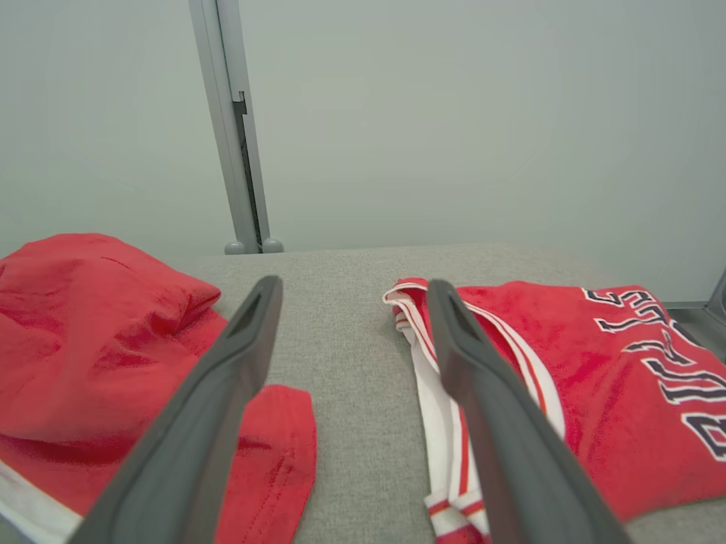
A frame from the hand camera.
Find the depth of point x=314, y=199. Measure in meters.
0.657
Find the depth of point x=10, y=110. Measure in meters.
0.543
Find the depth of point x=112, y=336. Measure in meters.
0.191
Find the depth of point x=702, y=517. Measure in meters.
0.168
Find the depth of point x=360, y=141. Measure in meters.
0.608
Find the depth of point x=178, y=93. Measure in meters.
0.550
